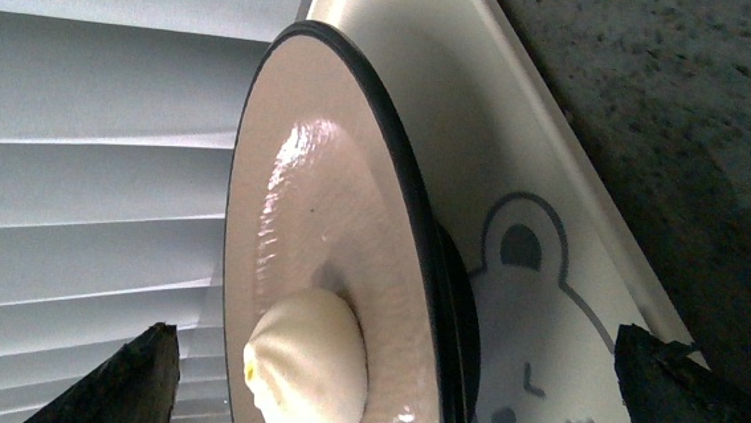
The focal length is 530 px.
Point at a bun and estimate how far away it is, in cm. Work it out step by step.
Pixel: (309, 367)
Edges: (243, 373), (366, 366)
Span in pixels = √((366 - 243)² + (373 - 366)²) = 123 px
True span ≈ 4.5 cm
Distance = focal length × true span / span in pixels = 530 × 4.5 / 123 = 19.4 cm
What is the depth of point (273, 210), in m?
0.258
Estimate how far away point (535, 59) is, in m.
0.147
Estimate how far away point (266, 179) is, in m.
0.254
